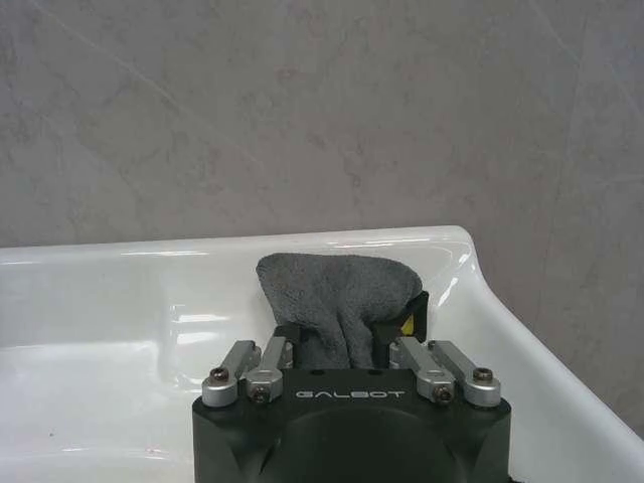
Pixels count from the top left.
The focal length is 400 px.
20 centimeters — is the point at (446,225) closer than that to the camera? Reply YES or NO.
NO.
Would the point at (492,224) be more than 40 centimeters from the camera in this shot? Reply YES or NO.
NO.
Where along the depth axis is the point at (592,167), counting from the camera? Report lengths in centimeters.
29.8 centimeters.
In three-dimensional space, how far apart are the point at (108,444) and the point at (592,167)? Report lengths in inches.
14.9 inches.
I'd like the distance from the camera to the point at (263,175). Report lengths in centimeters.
28.3 centimeters.
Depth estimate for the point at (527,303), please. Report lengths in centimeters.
33.6 centimeters.
